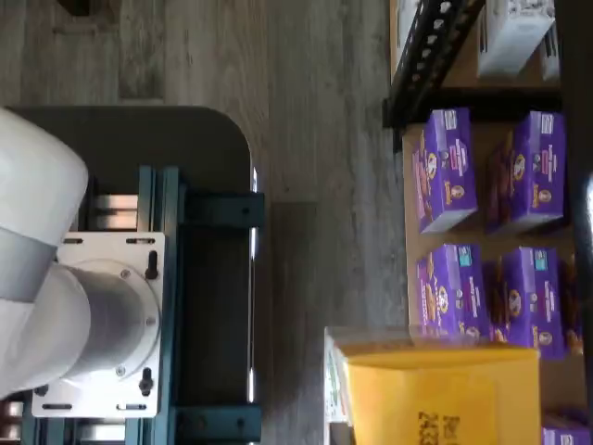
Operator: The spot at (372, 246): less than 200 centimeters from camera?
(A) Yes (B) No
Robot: (A) Yes
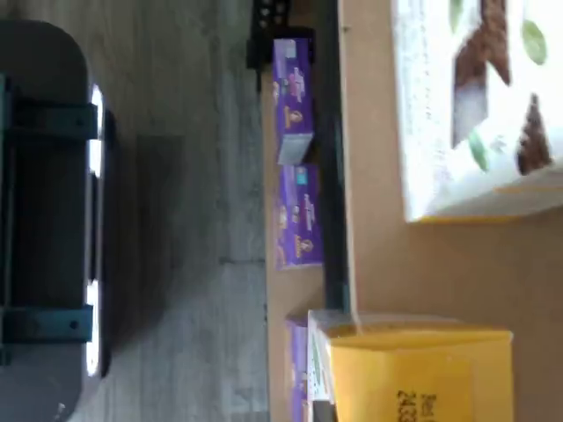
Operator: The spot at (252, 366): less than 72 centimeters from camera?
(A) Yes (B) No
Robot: (B) No
